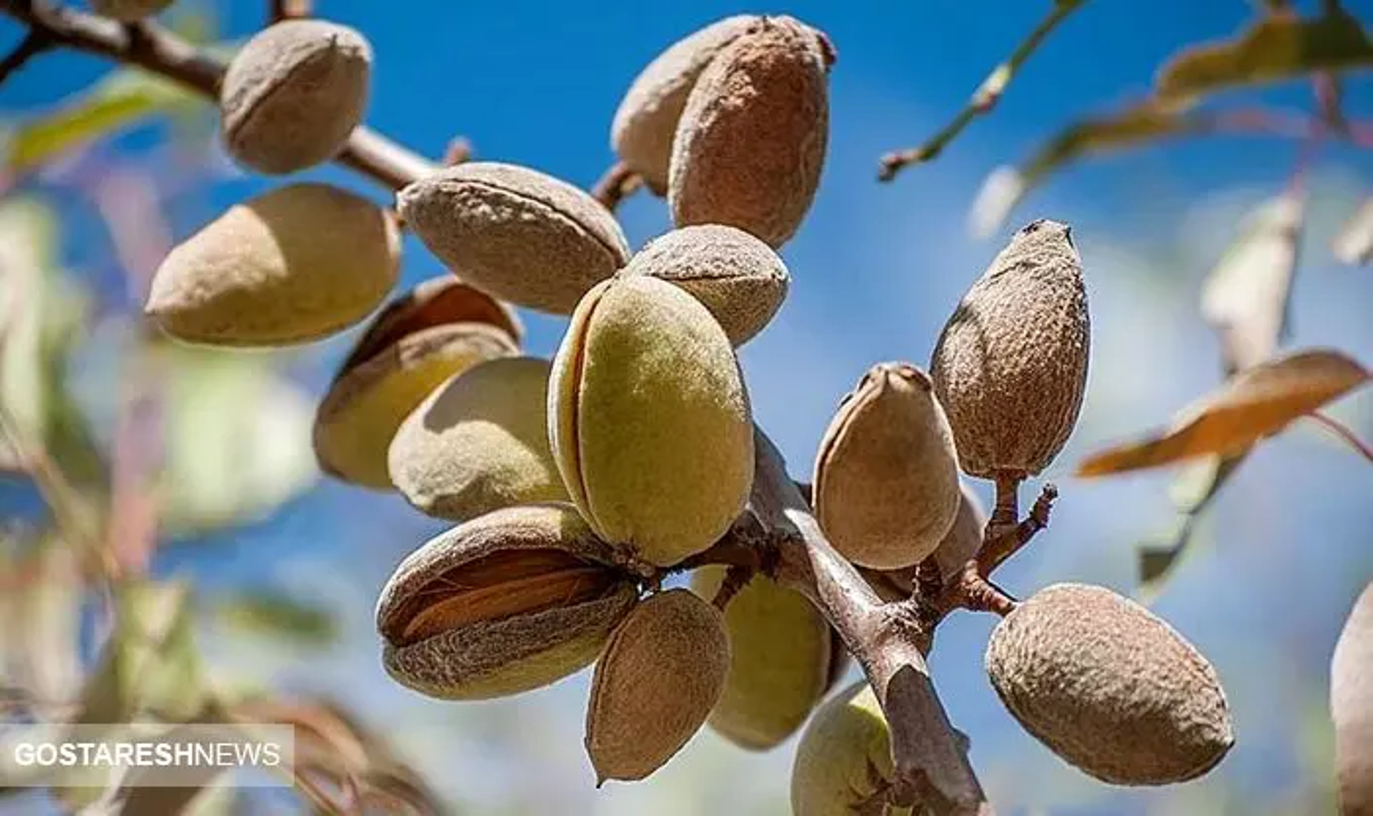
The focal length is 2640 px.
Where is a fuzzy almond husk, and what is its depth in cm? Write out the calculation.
Pixel: (652, 420)
Edges: (624, 277), (677, 561)
Apparent size = √((677 - 624)² + (561 - 277)²) = 289 px
Actual size ≈ 3.8 cm
Distance = focal length · actual size / apparent size = 2640 · 3.8 / 289 = 34.7 cm
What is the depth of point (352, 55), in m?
0.45
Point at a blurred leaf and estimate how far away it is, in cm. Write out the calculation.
Pixel: (1238, 412)
Edges: (1079, 475), (1356, 361)
Apparent size = √((1356 - 1079)² + (475 - 361)²) = 300 px
Actual size ≈ 4.7 cm
Distance = focal length · actual size / apparent size = 2640 · 4.7 / 300 = 41.4 cm
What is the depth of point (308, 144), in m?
0.45
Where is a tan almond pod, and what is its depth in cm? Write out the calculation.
Pixel: (1017, 356)
Edges: (991, 477), (1046, 220)
Apparent size = √((1046 - 991)² + (477 - 220)²) = 263 px
Actual size ≈ 3.6 cm
Distance = focal length · actual size / apparent size = 2640 · 3.6 / 263 = 36.1 cm
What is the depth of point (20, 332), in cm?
58.4
